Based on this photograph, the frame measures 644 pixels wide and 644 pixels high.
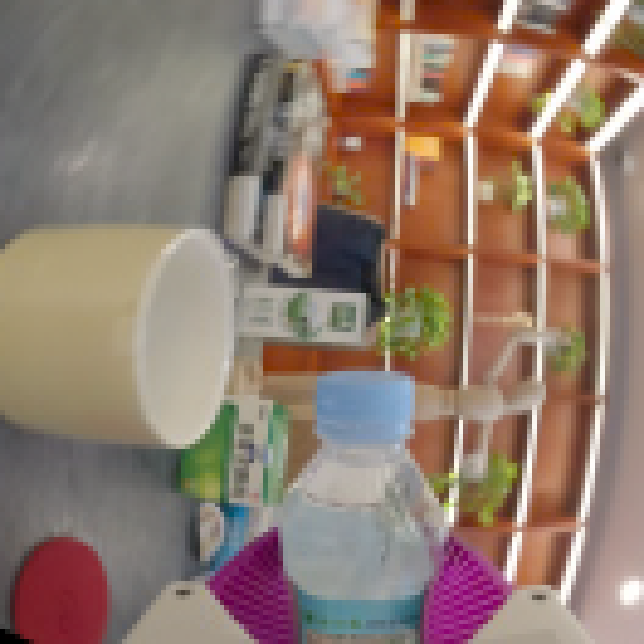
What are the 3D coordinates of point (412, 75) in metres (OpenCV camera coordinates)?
(0.444, -1.320, 1.953)

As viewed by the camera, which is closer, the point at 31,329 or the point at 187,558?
the point at 31,329

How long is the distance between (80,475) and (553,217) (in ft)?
8.213

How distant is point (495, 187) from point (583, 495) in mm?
1923

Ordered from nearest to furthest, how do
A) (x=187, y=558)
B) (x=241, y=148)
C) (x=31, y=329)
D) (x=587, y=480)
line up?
(x=31, y=329), (x=187, y=558), (x=241, y=148), (x=587, y=480)

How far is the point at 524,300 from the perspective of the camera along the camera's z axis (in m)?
2.243

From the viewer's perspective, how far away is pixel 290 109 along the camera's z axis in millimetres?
425

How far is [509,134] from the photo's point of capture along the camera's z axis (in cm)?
216.3

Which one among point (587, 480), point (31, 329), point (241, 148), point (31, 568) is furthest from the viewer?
point (587, 480)

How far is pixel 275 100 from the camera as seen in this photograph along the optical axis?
407mm

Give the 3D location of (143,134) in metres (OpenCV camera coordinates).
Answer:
(-0.118, -0.124, 0.242)

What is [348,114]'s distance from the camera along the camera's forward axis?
7.884 feet

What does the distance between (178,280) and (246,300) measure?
0.273m

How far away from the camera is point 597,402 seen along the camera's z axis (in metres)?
2.006

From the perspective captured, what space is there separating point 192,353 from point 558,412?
249.5cm

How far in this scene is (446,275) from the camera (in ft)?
7.541

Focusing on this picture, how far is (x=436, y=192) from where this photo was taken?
2374 mm

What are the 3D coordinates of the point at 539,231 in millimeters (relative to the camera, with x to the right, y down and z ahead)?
(1200, -528, 2135)

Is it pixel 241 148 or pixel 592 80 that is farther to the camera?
pixel 592 80

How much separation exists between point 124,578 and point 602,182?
2.798 m

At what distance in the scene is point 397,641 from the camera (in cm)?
9.3

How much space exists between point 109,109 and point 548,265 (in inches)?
95.63
